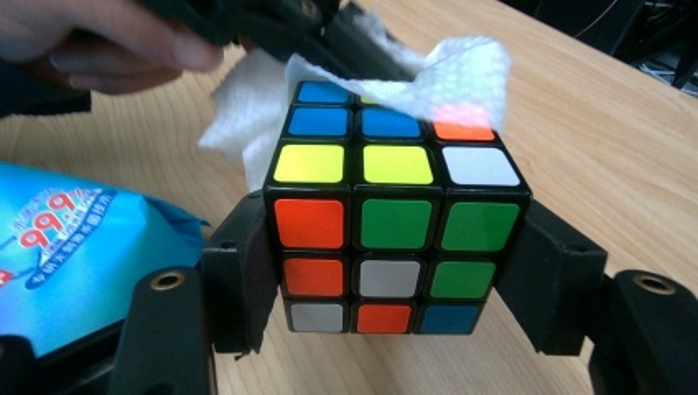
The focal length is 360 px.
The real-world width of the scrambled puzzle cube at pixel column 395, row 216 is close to 6 centimeters.
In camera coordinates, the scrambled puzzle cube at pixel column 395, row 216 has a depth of 8 centimeters.
